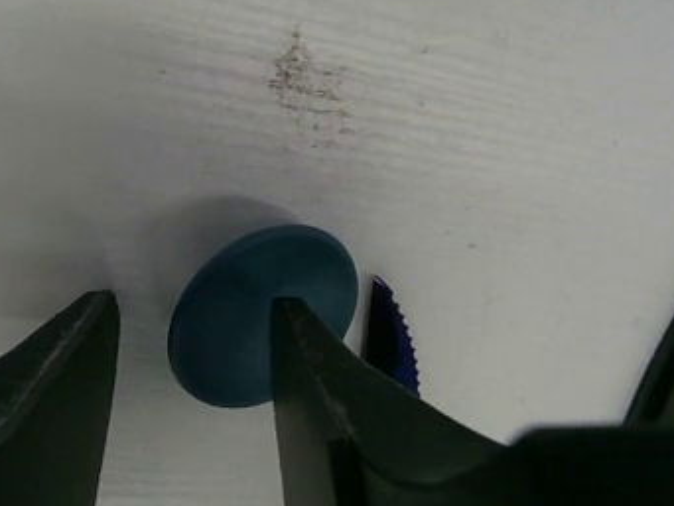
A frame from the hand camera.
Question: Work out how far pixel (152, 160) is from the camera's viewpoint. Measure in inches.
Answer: Close to 5.5in.

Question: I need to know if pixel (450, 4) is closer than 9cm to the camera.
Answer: no

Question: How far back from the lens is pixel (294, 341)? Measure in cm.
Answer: It's 11.7cm away.

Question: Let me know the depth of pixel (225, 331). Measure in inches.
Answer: Close to 5.9in.

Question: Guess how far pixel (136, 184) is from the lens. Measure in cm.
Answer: Its depth is about 14.0cm.

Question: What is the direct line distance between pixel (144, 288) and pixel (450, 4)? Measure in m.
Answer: Approximately 0.082m.

